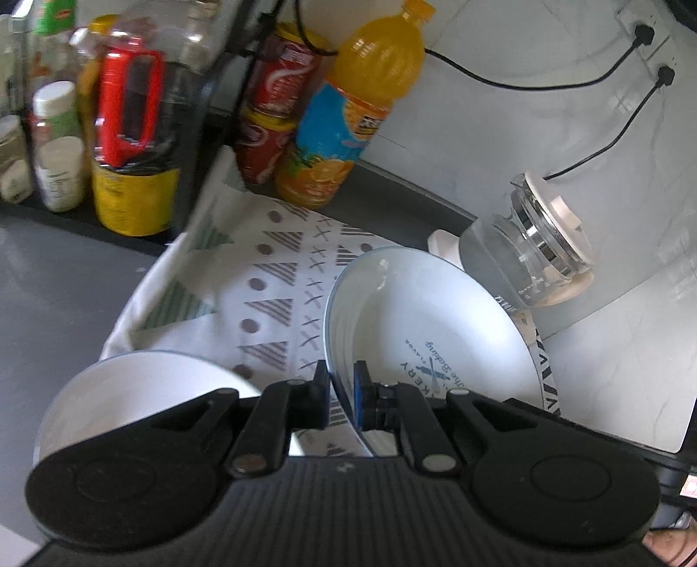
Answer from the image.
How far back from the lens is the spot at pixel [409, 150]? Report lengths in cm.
Approx. 43.9 cm.
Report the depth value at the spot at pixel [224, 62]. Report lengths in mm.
Approx. 162 mm.
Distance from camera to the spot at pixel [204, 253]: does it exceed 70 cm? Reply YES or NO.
NO.
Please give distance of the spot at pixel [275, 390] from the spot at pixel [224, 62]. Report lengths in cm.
Approx. 20.1 cm.
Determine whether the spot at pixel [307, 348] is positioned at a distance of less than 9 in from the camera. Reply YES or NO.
NO.
